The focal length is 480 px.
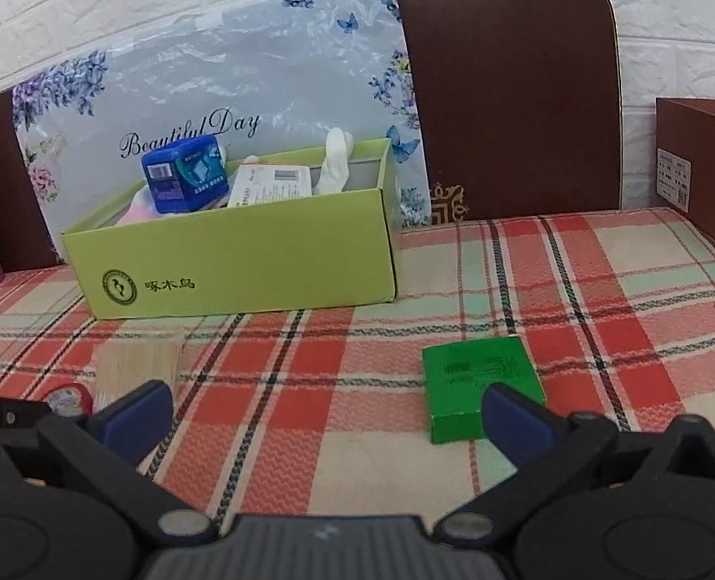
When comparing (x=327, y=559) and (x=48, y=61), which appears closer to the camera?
(x=327, y=559)

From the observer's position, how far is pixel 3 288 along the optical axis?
51.8 centimetres

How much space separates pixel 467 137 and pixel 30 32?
546mm

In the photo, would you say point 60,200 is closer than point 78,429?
No

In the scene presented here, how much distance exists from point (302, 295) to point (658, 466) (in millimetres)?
309

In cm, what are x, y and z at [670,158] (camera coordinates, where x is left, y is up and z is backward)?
(-32.1, 12.8, -40.4)

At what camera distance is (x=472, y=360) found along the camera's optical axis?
26.4 cm

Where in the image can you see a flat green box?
(476, 380)

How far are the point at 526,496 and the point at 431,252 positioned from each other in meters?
0.360

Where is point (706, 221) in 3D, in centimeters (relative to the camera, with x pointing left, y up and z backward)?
(-32.0, 5.7, -35.4)

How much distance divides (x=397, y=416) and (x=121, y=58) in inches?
17.92

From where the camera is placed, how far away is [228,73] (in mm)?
437

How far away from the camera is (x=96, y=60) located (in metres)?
0.438

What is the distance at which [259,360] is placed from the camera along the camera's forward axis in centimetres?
32.1

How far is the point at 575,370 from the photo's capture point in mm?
266

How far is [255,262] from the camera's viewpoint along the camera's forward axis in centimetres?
35.0

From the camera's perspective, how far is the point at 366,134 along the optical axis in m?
0.453

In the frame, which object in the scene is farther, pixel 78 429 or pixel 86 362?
pixel 86 362
